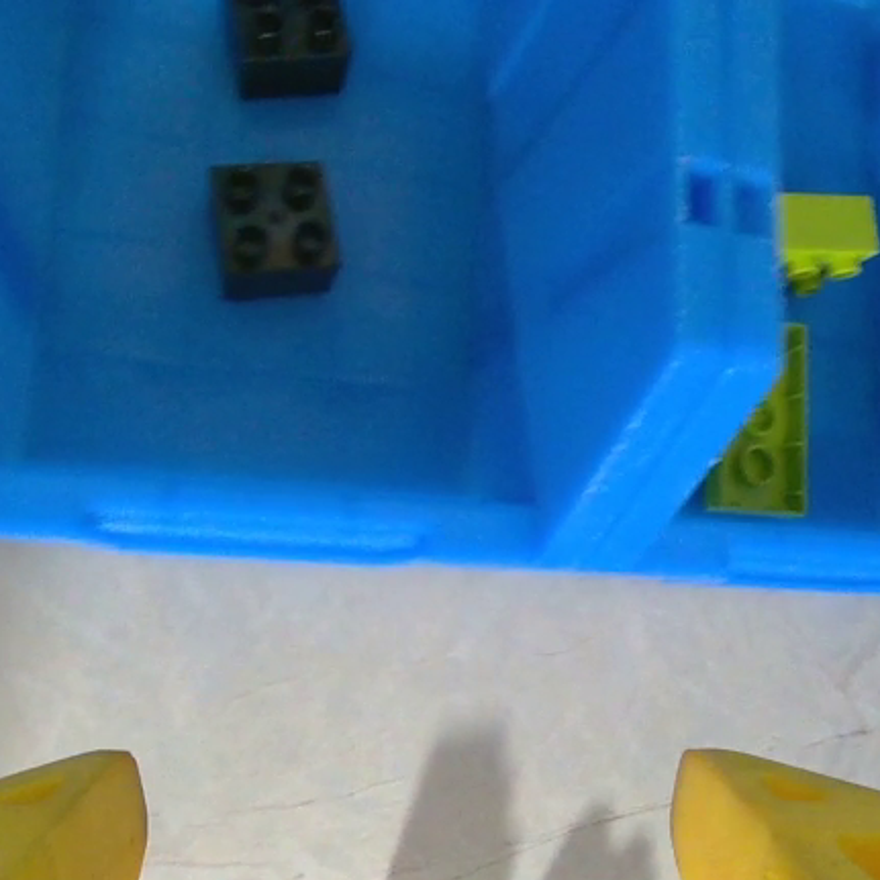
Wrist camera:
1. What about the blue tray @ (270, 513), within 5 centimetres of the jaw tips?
No.
